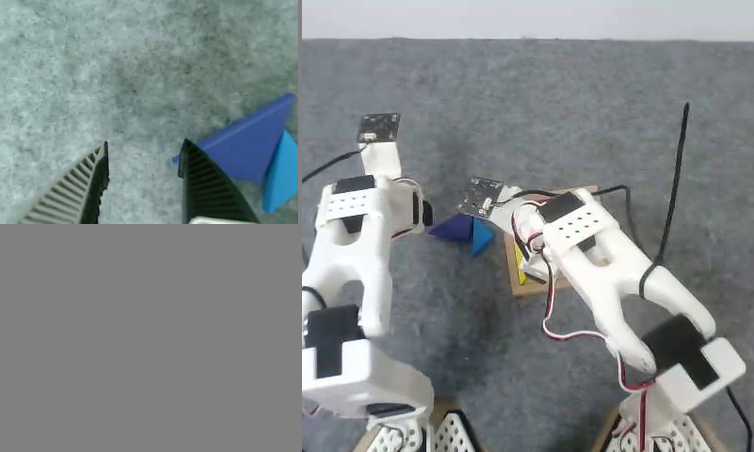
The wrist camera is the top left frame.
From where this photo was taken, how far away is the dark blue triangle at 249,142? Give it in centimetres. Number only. 12.6
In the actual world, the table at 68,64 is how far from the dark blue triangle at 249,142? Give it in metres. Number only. 0.092
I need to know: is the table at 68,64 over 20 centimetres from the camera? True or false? false
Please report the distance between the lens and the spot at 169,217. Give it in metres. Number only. 0.139
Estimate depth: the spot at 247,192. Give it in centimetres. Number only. 14.2
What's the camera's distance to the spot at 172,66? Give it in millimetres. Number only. 125
